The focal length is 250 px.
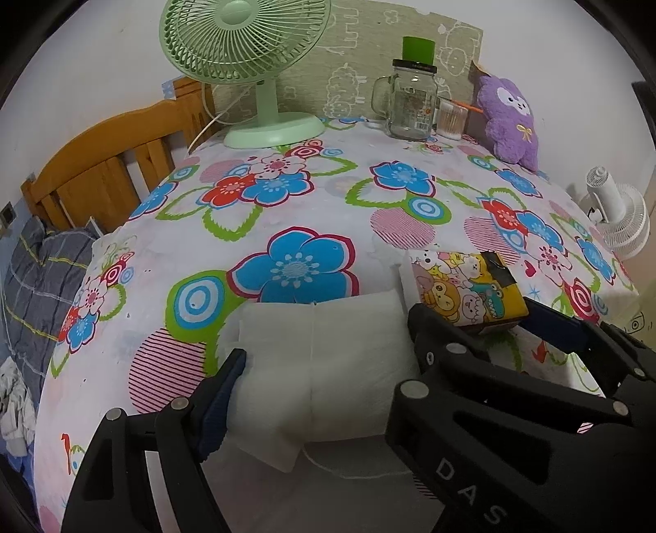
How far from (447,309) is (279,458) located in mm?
102

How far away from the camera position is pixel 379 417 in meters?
0.09

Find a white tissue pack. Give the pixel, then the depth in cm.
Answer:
(320, 361), 9.2 cm

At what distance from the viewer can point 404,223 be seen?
0.20m

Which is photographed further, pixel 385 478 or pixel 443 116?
pixel 443 116

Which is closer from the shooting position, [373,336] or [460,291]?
[373,336]

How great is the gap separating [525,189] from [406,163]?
19.4cm

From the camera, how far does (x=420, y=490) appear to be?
80mm

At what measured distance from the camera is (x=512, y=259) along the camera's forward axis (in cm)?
17.4

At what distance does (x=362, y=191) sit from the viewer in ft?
0.75

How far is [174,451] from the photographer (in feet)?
0.15

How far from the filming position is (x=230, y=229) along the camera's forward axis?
192mm

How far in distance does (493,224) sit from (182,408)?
268mm

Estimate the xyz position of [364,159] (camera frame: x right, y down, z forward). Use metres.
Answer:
(0.041, -0.156, 0.281)

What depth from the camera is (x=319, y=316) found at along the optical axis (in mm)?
110

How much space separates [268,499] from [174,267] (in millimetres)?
166

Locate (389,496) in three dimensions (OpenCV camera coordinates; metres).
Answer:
(0.026, 0.092, 0.080)

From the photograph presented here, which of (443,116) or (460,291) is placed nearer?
(460,291)
